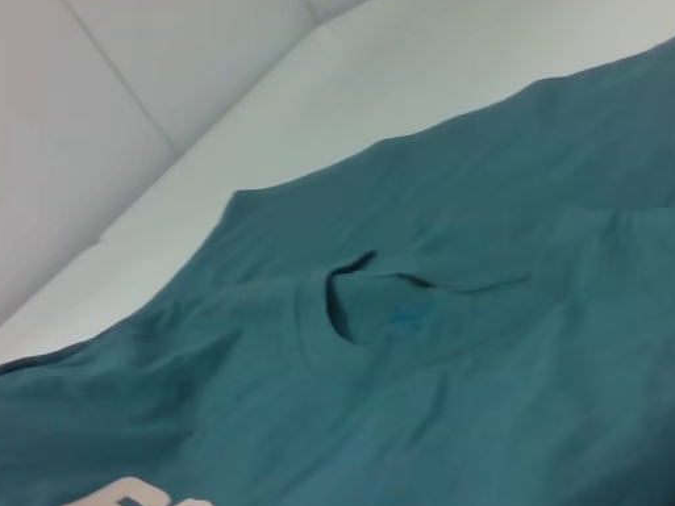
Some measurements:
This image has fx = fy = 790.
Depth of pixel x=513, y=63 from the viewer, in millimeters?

665 millimeters

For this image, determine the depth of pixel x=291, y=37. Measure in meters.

1.349 meters

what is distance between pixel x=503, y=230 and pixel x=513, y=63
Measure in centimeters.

27.0 centimeters

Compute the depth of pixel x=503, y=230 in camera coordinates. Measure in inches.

17.4 inches

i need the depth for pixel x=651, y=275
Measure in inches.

13.3 inches

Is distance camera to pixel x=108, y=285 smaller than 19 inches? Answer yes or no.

no

